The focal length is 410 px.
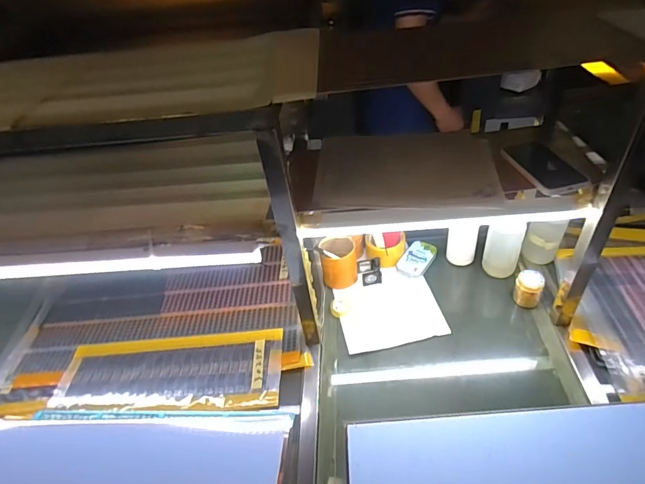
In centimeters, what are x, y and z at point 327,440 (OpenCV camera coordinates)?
(1.0, 33.5, 68.3)

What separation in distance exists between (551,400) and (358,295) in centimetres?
41.6

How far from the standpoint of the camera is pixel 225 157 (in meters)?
0.74

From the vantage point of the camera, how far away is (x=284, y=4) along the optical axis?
1874 mm

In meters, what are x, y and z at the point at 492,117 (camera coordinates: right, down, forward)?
(0.726, -0.530, 1.687)

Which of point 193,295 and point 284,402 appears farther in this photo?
point 193,295

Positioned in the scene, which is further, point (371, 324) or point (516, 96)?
point (516, 96)

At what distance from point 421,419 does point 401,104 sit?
942 mm

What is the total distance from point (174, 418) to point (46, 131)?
1.645ft

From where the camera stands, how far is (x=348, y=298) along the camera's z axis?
0.90 metres

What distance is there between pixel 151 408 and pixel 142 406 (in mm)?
19

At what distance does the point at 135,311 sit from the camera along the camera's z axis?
979 mm

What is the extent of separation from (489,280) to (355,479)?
531 millimetres

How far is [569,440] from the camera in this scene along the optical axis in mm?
658

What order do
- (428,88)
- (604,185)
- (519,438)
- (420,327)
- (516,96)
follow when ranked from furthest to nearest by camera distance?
1. (516,96)
2. (428,88)
3. (420,327)
4. (519,438)
5. (604,185)

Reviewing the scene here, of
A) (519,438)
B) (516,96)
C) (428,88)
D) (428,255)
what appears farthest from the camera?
(516,96)

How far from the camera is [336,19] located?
1.57m

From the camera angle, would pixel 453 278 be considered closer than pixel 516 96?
Yes

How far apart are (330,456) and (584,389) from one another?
1.527 feet

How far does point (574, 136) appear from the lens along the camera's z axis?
72.7 cm

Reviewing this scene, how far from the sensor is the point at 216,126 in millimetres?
525

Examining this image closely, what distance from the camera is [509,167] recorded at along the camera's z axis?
0.68 m

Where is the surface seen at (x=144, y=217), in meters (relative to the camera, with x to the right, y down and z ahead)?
(-0.285, -0.039, 0.668)
